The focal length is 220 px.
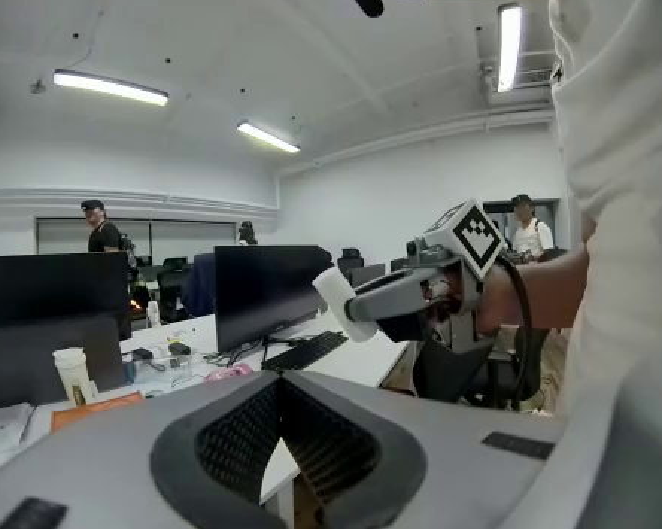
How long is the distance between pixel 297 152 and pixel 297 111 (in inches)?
47.72

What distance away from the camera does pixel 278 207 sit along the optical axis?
4.711 meters

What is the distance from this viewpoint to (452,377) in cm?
73.8

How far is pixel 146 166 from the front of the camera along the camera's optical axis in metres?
2.557

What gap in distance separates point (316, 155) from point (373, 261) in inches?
92.90

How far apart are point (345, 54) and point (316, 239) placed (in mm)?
3090

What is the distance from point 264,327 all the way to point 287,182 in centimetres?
440.0

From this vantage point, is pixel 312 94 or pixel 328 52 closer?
pixel 328 52

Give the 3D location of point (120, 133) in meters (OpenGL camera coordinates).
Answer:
(-3.065, 2.040, -2.140)

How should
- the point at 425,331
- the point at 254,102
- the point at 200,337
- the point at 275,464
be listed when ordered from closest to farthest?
the point at 425,331 → the point at 275,464 → the point at 200,337 → the point at 254,102

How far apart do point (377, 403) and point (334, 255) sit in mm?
4206

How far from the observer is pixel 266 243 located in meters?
4.837

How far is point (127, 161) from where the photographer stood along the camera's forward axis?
230.3cm

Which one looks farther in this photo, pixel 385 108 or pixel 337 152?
pixel 337 152

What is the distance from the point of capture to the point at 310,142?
4.266m

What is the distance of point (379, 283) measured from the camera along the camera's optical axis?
0.291 meters

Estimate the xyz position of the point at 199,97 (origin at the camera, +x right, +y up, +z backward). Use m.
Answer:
(-1.732, 2.393, -2.345)

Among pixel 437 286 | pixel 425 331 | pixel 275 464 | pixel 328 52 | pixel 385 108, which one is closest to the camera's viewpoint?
pixel 437 286

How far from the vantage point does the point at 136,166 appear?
2423 mm

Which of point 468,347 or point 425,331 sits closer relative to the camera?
point 468,347

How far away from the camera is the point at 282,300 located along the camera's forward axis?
3.185 feet

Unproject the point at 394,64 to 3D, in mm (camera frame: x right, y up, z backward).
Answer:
(975, 2592, -2428)

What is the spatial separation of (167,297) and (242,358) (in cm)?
221.2
